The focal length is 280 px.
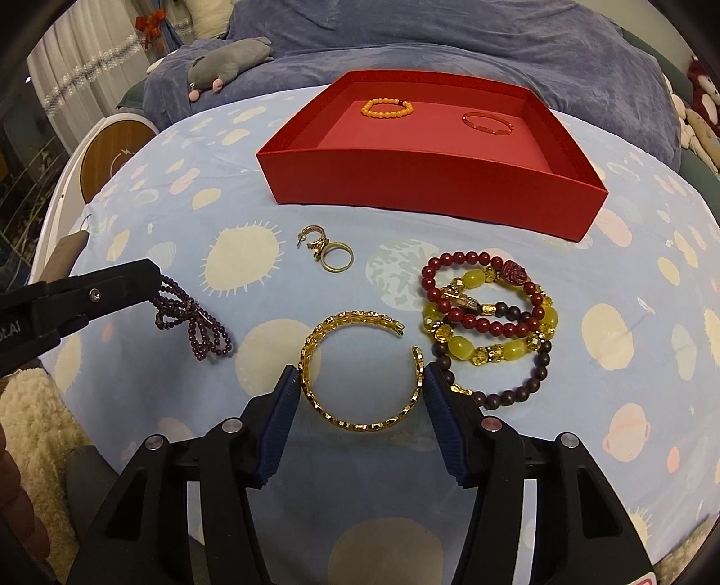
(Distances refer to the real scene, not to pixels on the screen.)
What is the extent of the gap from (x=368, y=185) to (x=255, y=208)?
0.10m

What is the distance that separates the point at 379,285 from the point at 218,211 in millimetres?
165

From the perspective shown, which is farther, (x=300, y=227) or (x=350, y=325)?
(x=300, y=227)

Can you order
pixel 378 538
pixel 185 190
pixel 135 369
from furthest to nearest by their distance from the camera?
pixel 185 190 > pixel 135 369 > pixel 378 538

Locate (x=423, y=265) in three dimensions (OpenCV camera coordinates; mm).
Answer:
(36, -22, 162)

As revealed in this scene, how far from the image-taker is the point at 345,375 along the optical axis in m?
0.13

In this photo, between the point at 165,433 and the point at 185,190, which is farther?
the point at 185,190

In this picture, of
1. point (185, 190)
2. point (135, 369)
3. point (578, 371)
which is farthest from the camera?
point (185, 190)

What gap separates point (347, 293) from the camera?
158 mm

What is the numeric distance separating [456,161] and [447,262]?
0.06 meters

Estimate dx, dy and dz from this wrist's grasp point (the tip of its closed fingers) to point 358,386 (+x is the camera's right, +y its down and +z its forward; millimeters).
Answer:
(-3, 3, 1)

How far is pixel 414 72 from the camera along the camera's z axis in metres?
0.26

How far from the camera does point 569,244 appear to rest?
157 millimetres

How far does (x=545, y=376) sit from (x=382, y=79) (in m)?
0.37

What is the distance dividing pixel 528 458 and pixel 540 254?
14.0cm

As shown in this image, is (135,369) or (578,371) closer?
(578,371)

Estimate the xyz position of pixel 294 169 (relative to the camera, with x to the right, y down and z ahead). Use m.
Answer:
(-0.046, -0.091, 0.171)

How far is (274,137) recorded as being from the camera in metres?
0.18

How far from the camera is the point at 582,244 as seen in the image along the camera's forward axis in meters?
0.16

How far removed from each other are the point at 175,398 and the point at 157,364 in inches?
1.23

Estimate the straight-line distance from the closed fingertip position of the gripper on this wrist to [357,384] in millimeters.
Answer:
5

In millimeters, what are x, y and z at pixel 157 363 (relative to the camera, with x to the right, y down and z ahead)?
(-136, 41, 147)

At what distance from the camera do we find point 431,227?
0.18m

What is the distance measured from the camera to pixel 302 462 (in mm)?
114

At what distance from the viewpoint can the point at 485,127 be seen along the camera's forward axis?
24.9cm

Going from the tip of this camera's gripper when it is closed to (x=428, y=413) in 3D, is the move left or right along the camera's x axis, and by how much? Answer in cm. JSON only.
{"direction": "right", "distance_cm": 3.0}

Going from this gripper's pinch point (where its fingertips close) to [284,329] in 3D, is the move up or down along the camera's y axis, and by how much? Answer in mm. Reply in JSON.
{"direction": "up", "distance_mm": 22}
